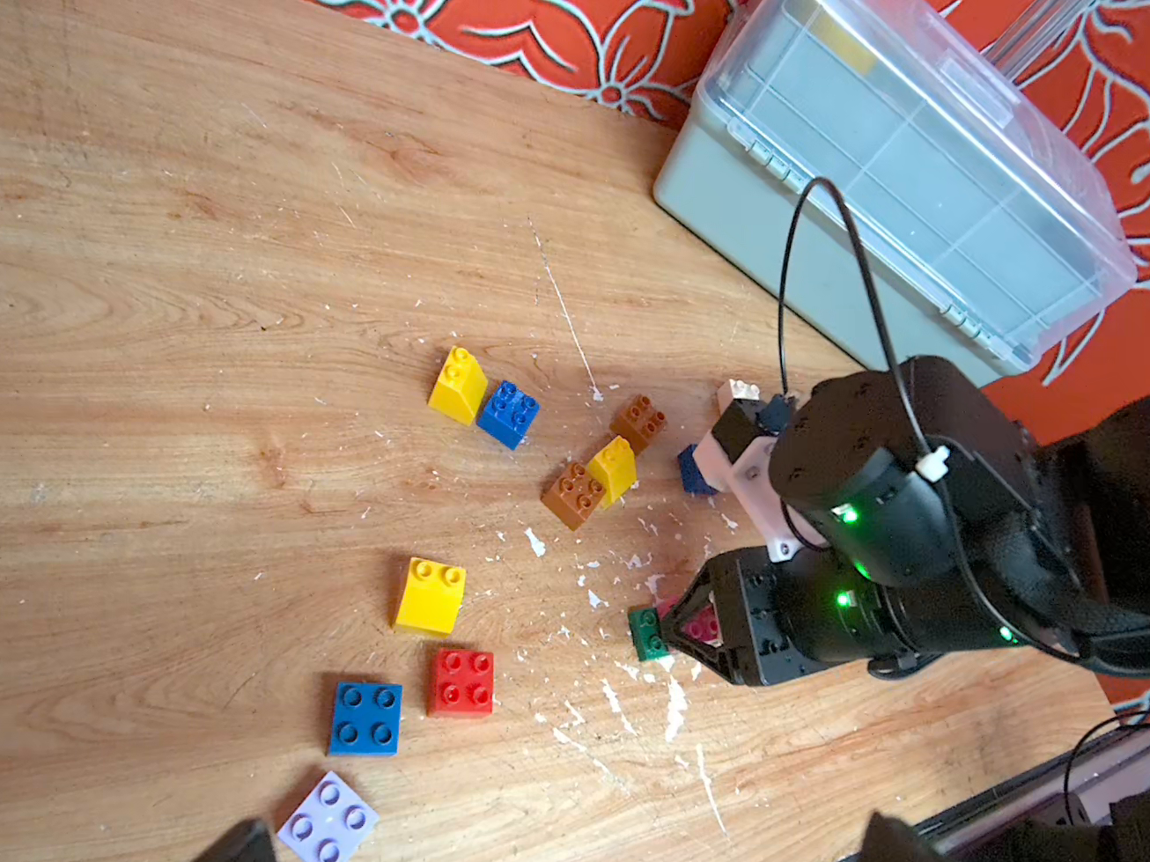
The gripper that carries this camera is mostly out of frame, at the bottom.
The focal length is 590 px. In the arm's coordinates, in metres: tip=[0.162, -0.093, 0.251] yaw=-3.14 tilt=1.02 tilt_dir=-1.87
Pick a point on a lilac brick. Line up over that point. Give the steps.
Lilac brick: pixel (334, 819)
Going straight down, the gripper lands at: (358, 844)
Gap right in the image ~ -0.012 m
Gap up in the image ~ 0.010 m
Image right, in the arm's axes = (cos(yaw), sin(yaw)) = (cos(-3.14), sin(-3.14)) = (-1.000, -0.002)
Image up, in the arm's axes = (-sin(yaw), cos(yaw)) = (0.002, -1.000)
Move = gap right * image right + gap up * image up = -0.012 * (-1.000, -0.002) + 0.010 * (0.002, -1.000) = (0.012, -0.010) m
Target = tip + move = (0.162, -0.093) + (0.012, -0.010) = (0.174, -0.103) m
Length of the move = sqrt(0.012**2 + (-0.010)**2) = 0.016 m
Lined up already (within 0.02 m)? 0.016 < 0.02, so yes
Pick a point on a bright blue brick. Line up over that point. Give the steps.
Bright blue brick: pixel (369, 705)
Going straight down, the gripper lands at: (358, 844)
Gap right in the image ~ -0.003 m
Gap up in the image ~ 0.057 m
Image right, in the arm's axes = (cos(yaw), sin(yaw)) = (cos(-3.14), sin(-3.14)) = (-1.000, -0.002)
Image up, in the arm's axes = (-sin(yaw), cos(yaw)) = (0.002, -1.000)
Move = gap right * image right + gap up * image up = -0.003 * (-1.000, -0.002) + 0.057 * (0.002, -1.000) = (0.003, -0.057) m
Target = tip + move = (0.162, -0.093) + (0.003, -0.057) = (0.165, -0.150) m
Length of the move = sqrt(0.003**2 + (-0.057)**2) = 0.057 m
Lined up already (within 0.02 m)? 0.057 >= 0.02, so no
